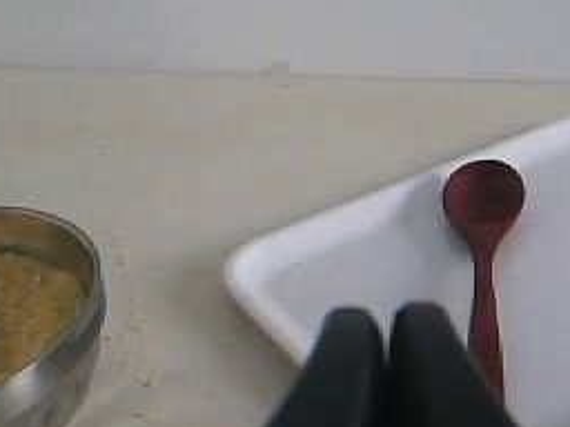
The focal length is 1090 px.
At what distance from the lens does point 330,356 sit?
0.104 meters

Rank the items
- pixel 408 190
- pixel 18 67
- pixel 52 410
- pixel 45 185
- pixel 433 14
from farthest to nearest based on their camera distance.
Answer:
pixel 18 67 > pixel 433 14 > pixel 45 185 > pixel 408 190 > pixel 52 410

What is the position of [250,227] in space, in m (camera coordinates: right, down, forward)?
(-0.017, 0.007, 0.567)

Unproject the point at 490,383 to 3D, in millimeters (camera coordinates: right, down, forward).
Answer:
(82, 68, 442)

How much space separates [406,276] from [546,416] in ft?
0.357

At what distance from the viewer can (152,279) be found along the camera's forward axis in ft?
1.763

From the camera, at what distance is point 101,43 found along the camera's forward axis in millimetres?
757

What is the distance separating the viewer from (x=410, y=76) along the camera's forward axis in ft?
2.308

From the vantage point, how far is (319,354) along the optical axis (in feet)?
0.342

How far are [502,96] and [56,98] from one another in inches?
11.37

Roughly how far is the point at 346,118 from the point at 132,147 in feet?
0.418

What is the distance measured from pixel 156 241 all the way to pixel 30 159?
0.443 feet

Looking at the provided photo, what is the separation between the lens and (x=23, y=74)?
77.3 cm

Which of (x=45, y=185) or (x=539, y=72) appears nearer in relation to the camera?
(x=45, y=185)

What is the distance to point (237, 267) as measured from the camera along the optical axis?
51.7 centimetres

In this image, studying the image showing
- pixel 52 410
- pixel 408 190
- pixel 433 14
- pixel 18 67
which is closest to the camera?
pixel 52 410

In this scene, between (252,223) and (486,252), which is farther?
(252,223)

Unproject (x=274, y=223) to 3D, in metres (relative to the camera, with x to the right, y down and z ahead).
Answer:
(-0.005, 0.005, 0.568)

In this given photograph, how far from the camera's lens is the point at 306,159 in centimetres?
62.5

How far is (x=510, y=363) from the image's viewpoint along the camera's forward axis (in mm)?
453

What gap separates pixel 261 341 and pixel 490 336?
0.099 metres

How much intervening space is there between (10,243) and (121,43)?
304mm

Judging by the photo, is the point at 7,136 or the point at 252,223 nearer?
the point at 252,223
